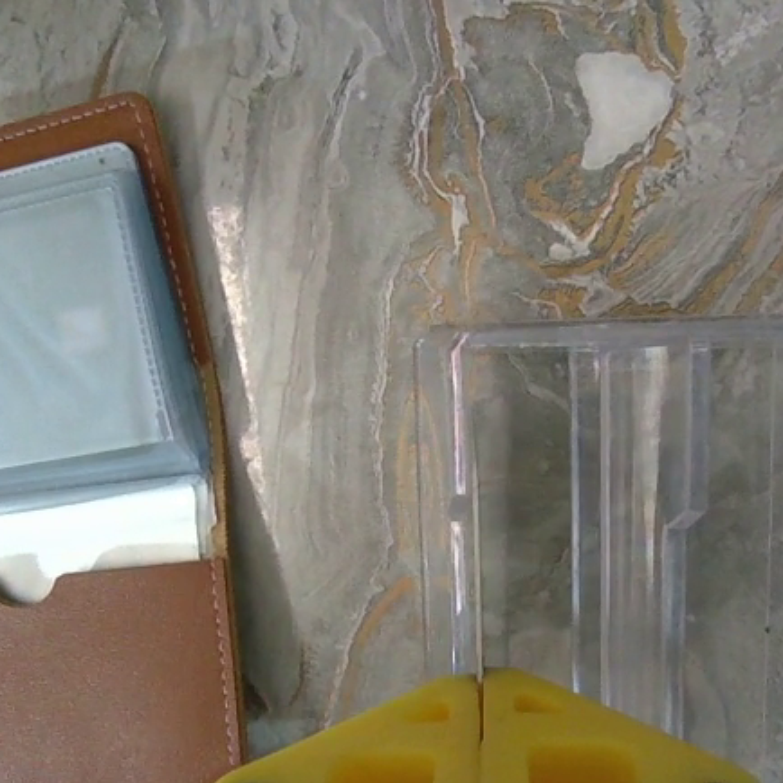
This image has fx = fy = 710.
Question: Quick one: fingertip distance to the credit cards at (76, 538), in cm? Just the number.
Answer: 11.4

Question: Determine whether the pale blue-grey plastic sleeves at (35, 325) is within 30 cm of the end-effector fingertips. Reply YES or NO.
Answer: YES

